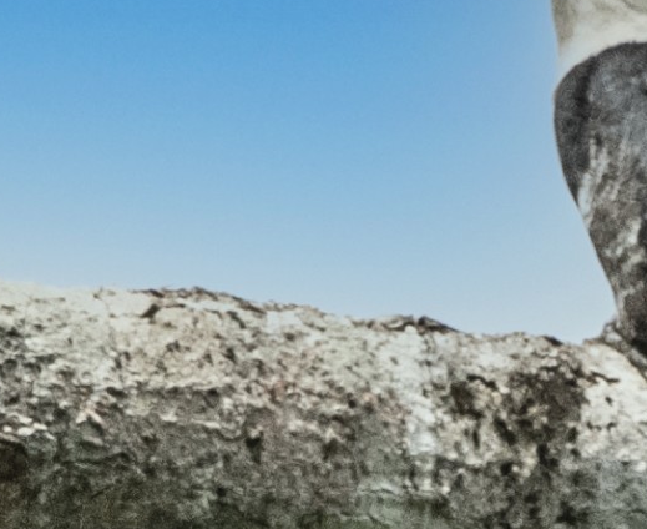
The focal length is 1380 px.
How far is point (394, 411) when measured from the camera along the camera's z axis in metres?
2.46

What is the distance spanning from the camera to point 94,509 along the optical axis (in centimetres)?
237

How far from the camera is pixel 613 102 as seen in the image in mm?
3450

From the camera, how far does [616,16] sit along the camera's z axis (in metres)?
3.97

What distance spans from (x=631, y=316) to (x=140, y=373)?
3.81 ft

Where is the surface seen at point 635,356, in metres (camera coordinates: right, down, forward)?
(0.64, 0.19, 2.79)

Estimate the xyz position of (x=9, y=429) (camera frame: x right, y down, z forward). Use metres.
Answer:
(-0.51, 0.27, 2.28)

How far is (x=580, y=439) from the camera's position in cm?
256

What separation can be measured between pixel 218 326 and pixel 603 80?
1.54 meters

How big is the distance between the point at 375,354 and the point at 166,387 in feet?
1.29

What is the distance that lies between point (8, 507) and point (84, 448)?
167 millimetres

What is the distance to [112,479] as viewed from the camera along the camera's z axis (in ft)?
7.68

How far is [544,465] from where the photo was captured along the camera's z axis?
2.53 meters

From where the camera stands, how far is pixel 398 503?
96.2 inches

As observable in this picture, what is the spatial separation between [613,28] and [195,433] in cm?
213

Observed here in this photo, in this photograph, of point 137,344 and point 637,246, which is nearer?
point 137,344

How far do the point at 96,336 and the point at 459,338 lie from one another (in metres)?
0.69

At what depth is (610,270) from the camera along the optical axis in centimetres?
320

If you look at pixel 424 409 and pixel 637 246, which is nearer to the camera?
pixel 424 409

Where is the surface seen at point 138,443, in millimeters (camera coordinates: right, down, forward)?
(-309, 300, 2339)

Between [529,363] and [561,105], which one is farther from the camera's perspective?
[561,105]
